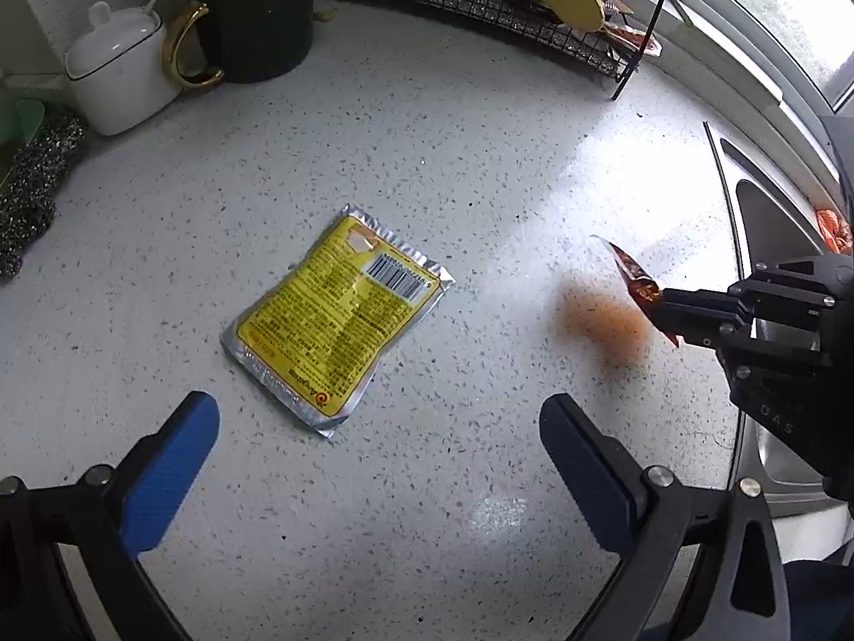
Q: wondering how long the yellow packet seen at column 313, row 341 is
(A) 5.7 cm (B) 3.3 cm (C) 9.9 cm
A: (C) 9.9 cm
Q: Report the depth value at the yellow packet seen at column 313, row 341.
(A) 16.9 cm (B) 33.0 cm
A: (A) 16.9 cm
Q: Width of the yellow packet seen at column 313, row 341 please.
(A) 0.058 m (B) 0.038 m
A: (A) 0.058 m
